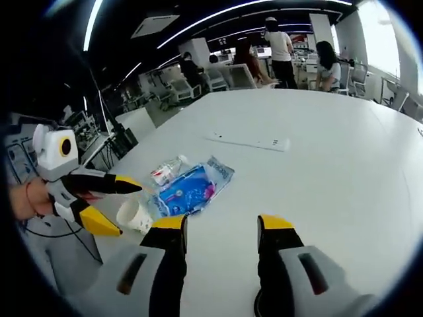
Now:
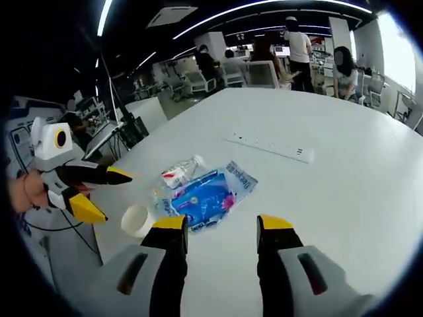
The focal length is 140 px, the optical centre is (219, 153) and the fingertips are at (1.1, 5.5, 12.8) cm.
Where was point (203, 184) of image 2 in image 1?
[186, 178]
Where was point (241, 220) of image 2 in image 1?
[222, 208]
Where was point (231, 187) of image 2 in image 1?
[211, 178]
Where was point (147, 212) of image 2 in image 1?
[138, 205]
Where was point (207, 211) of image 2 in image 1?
[191, 201]
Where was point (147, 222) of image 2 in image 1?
[138, 213]
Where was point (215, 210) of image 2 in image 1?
[198, 200]
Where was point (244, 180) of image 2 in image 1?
[223, 171]
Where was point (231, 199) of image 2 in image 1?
[211, 189]
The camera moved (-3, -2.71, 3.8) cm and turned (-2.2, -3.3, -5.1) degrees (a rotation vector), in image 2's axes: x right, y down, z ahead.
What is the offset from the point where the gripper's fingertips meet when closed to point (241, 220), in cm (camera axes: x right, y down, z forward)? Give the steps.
In image 1: (222, 208)
Lens distortion: too large to triangulate
Depth by eye ≈ 25.0 cm
Right of the camera ≈ 4.4 cm
Down from the camera ≈ 13.3 cm
From the fingertips = (right, down, depth) − fingertips = (4.4, 13.3, 25.0) − (1.1, 5.5, 12.8) = (3.3, 7.8, 12.2) cm
Between the fingers? no
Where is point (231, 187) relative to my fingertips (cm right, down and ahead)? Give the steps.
In image 1: (211, 178)
Lens distortion: small
With the camera's turn undone = (211, 178) rotated by (2.2, 3.3, 5.1) degrees = (217, 172)
Shift in y = 172 − 187 = -15 px
Pixels from centre = 172 − 153 = 19 px
Depth = (focal length × move down − pixels from centre × move ahead) / shift = (140 × (-2.71) − 19 × 3.8) / (-15) = (-379.4 − 72.2) / (-15) = -451.6 / (-15) = 30.1 cm
Right of the camera ≈ 2.7 cm
Down from the camera ≈ 7.5 cm
From the fingertips = (right, down, depth) − fingertips = (2.7, 7.5, 30.1) − (1.1, 5.5, 12.8) = (1.6, 2.0, 17.3) cm
Between the fingers? no
